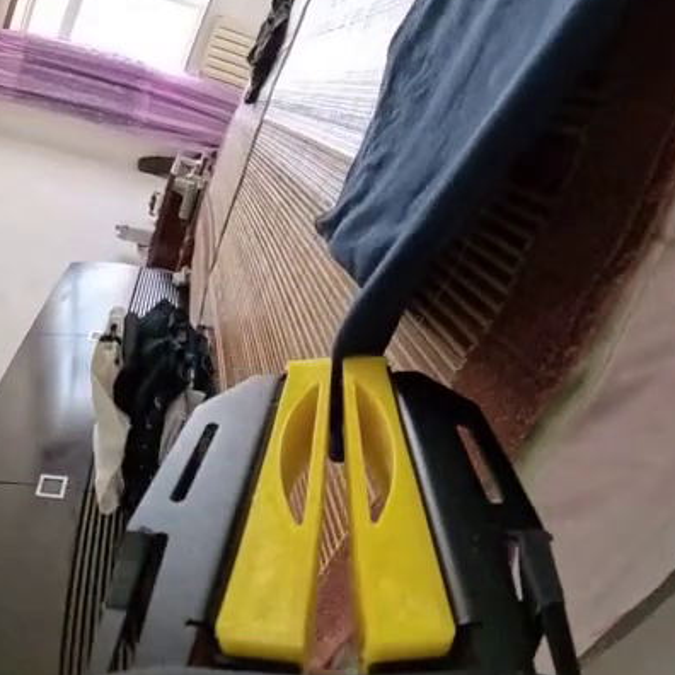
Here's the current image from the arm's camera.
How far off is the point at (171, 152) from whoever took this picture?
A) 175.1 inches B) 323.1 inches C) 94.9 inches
A

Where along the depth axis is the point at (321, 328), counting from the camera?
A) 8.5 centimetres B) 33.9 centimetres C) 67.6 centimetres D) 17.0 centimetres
C

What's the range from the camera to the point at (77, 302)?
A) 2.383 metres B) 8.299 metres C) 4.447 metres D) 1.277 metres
A

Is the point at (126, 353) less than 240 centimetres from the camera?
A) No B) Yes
B

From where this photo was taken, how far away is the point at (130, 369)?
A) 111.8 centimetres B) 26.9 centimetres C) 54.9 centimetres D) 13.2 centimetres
A

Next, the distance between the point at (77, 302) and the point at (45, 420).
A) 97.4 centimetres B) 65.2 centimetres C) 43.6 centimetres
A

